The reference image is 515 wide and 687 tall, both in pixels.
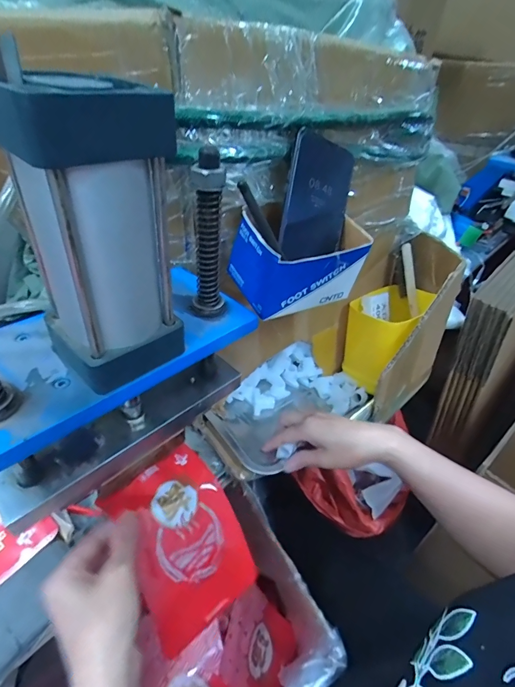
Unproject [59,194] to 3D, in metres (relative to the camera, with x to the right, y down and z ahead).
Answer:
(-0.094, -0.071, 0.171)

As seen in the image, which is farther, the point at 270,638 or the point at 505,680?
the point at 270,638

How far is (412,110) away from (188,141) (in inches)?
12.60

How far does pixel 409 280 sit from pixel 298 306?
0.296m

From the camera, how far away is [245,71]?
1.045ft

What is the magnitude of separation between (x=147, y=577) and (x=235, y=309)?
0.249m

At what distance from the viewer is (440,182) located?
3.455ft

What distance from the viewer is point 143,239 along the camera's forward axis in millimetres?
222

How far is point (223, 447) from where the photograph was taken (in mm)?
485

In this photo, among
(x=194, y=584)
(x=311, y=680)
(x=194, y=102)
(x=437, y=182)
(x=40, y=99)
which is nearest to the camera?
(x=40, y=99)

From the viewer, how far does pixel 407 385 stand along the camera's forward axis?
0.540 metres

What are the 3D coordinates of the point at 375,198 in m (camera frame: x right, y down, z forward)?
(0.159, -0.197, 0.490)

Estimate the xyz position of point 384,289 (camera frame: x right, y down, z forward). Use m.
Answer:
(0.210, -0.089, 0.599)

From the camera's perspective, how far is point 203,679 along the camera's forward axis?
45.0 centimetres

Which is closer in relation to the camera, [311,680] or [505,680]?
[505,680]

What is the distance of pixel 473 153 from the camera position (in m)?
1.210

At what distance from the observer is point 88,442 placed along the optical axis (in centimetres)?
31.4

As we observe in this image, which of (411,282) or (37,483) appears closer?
(37,483)

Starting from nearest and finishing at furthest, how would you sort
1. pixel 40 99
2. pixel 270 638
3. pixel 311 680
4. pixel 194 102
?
pixel 40 99
pixel 194 102
pixel 311 680
pixel 270 638

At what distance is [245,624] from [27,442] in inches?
16.98

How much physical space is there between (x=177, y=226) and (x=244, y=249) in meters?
0.074

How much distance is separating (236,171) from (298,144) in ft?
0.211

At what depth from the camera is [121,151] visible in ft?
0.586
